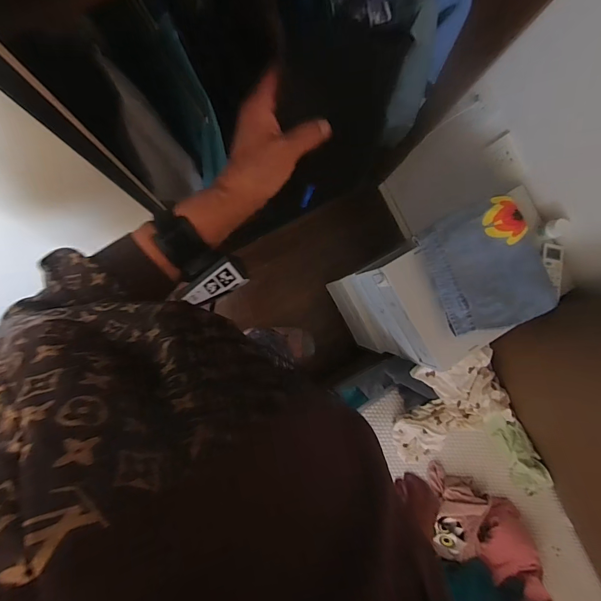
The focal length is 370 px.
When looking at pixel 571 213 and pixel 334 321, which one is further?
pixel 334 321

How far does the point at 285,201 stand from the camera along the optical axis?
4.452ft

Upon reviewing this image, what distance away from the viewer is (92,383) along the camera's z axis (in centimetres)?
15.2

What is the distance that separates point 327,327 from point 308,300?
0.14 metres

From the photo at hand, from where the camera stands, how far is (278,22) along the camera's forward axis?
57.5 centimetres

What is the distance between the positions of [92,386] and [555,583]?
4.518 feet

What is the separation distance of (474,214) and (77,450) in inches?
31.50

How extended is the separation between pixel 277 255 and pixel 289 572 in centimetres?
125.5

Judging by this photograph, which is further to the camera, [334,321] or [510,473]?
[334,321]

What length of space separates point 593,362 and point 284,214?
1050 mm

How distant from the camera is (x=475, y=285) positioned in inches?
30.41

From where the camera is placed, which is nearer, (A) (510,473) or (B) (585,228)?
(B) (585,228)

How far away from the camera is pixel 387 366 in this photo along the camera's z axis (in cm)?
102.0

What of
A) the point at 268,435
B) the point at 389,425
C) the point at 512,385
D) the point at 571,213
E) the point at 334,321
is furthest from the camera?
the point at 334,321

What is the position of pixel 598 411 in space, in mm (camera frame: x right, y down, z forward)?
(835, 310, 1039)

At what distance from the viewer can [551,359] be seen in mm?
1112

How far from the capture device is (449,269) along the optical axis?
0.78 meters

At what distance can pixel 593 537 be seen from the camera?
1.19m

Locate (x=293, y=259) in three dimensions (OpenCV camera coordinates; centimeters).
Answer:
(-2.8, -16.1, 146.2)

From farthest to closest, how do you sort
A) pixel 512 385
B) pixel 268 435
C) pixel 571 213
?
pixel 512 385 > pixel 571 213 > pixel 268 435

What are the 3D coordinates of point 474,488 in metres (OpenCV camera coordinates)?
(0.454, 0.489, 0.968)

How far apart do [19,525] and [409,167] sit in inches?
47.98

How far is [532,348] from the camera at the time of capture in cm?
114.3
